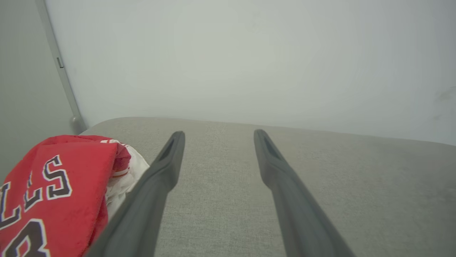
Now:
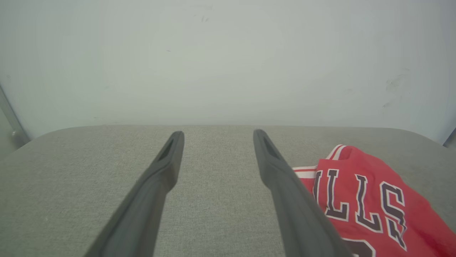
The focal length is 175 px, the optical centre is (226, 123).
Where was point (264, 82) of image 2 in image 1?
[304, 87]
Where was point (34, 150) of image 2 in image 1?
[101, 132]
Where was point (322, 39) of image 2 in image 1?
[367, 47]
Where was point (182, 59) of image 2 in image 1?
[227, 61]
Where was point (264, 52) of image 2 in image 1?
[307, 57]
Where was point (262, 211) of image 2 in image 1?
hidden
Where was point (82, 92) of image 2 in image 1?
[135, 87]
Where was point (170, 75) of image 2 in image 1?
[215, 76]
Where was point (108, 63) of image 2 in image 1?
[161, 62]
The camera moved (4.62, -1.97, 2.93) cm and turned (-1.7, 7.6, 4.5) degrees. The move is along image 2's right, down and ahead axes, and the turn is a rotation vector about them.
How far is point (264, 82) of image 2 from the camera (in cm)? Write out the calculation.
Match in image 1: (304, 87)
Lens distortion: small
Corrected for the turn = (304, 87) rotated by (1.7, -7.6, -4.5) degrees = (275, 78)
Disparity in x = 275 - 264 = 11 px
Pixels from centre = 275 - 226 = 49 px
Depth = (focal length × move right - pixels from centre × move ahead) / disparity = (175 × 4.62 - 49 × 2.93) / 11 = (808.5 - 143.57) / 11 = 664.93 / 11 = 60.4 cm
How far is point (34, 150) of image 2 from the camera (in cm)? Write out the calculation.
Match in image 1: (101, 132)
Lens distortion: too large to triangulate
Depth ≈ 33.4 cm
